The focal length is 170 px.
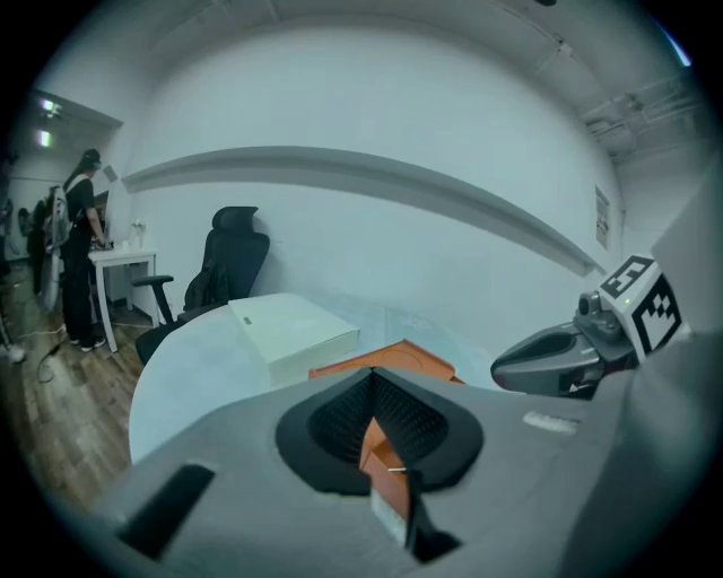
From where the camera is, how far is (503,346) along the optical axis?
1.049 m

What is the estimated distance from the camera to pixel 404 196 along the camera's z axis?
2.884 feet

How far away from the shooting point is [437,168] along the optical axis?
27.83 inches

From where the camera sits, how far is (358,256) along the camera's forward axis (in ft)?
3.057

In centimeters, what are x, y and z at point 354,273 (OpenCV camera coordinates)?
(-5.9, -7.3, 94.7)

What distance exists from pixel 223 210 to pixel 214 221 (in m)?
0.088

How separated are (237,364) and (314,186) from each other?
36.48 inches

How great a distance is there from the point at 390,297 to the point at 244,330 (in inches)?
30.15

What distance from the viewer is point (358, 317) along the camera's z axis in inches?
27.26

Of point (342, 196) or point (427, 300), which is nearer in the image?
point (342, 196)

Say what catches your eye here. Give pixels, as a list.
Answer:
- white desk [119, 261]
- person [80, 261]

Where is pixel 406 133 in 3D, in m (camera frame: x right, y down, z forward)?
(0.206, -0.767, 0.670)

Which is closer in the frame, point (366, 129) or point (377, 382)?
point (377, 382)

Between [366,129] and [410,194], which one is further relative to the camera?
[410,194]

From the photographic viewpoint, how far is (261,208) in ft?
2.863

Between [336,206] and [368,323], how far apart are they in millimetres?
657

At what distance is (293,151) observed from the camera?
2.396 feet

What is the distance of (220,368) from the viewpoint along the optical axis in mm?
257
